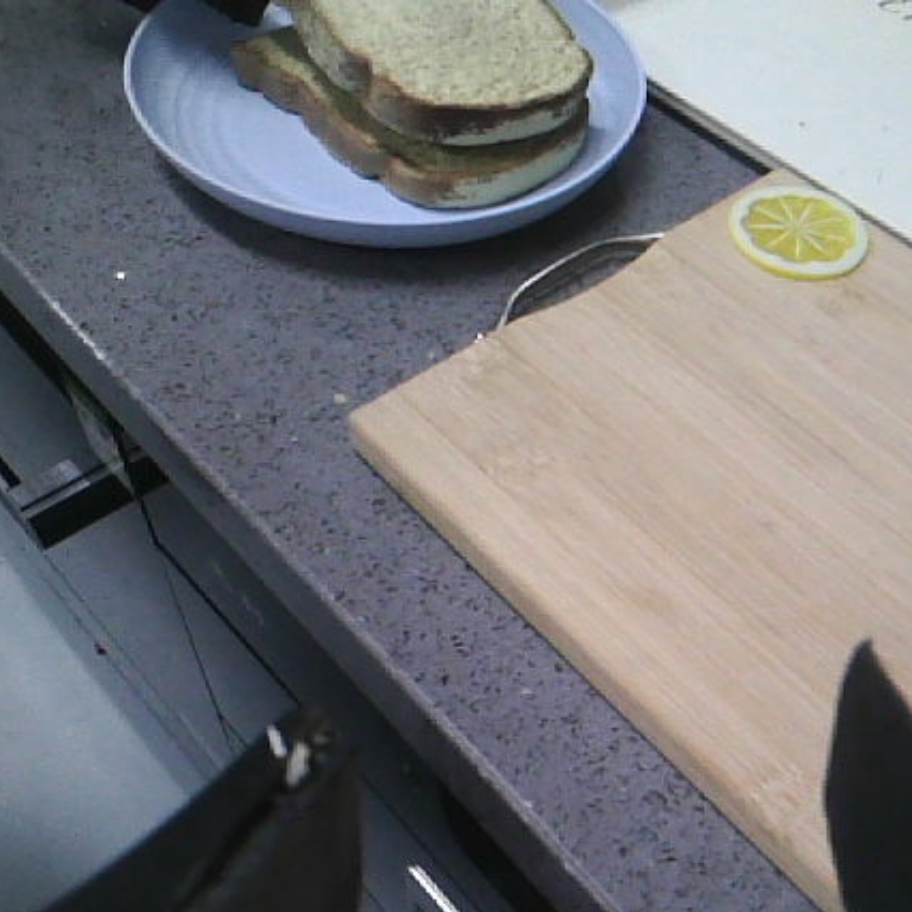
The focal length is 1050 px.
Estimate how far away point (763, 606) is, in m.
0.326
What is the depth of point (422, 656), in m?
0.323
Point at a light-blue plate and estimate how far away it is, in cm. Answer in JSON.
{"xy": [221, 133], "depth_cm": 47.0}
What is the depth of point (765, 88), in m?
0.537
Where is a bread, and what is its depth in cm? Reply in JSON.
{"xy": [454, 73], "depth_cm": 42.3}
